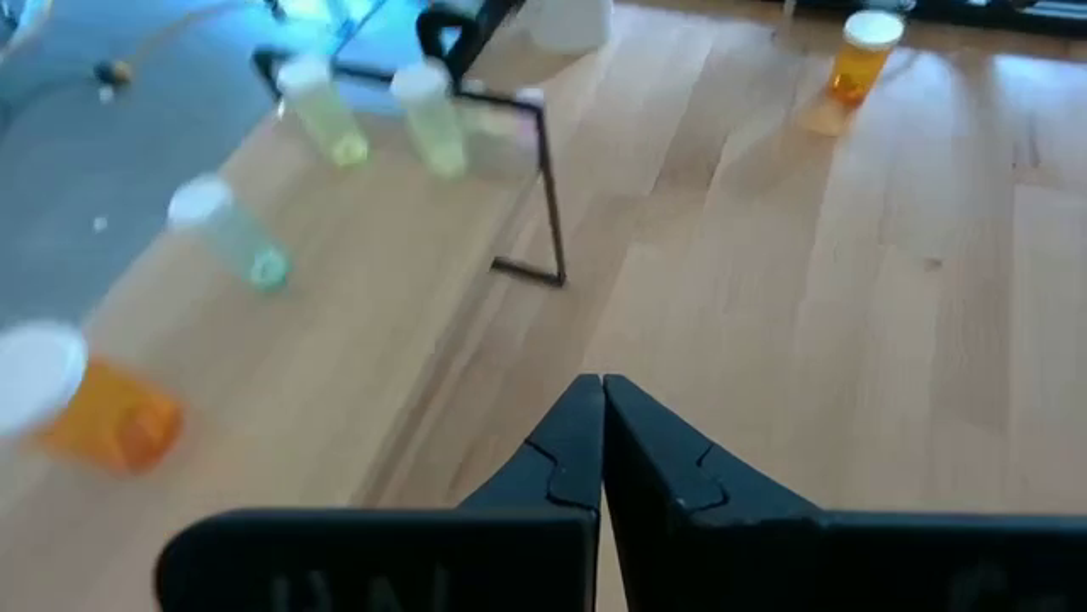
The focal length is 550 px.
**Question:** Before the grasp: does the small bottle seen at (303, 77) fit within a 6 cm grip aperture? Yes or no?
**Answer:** yes

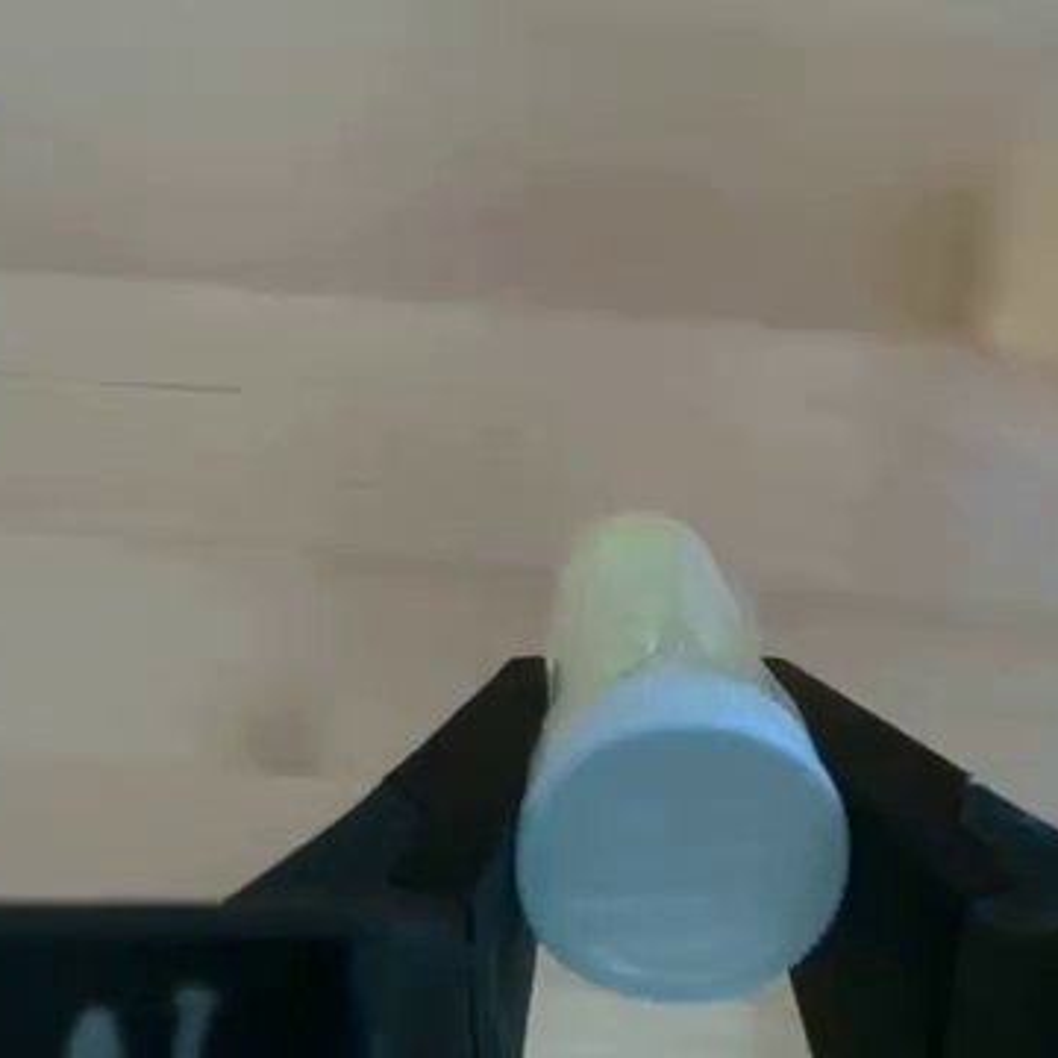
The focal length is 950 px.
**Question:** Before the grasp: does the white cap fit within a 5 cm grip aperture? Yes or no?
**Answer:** yes

